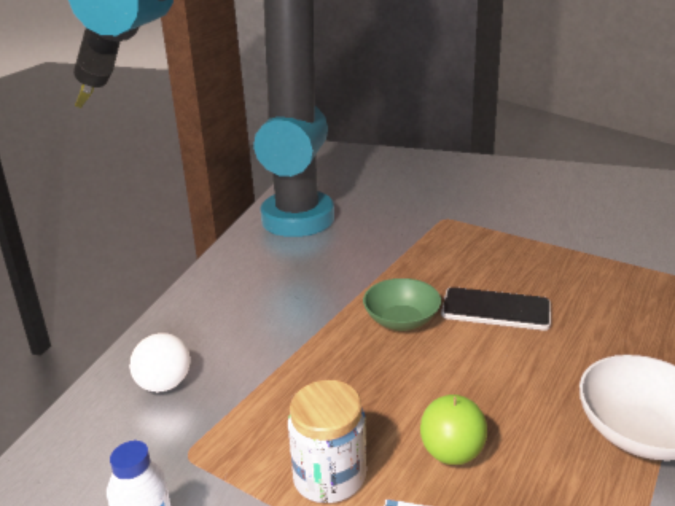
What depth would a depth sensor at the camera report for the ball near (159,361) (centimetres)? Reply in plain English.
The depth is 78.3 centimeters.

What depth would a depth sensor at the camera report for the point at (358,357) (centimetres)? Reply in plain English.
The depth is 85.2 centimeters.

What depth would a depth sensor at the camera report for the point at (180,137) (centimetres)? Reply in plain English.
The depth is 217.6 centimeters.

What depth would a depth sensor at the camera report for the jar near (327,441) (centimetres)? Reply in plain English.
The depth is 62.7 centimeters.

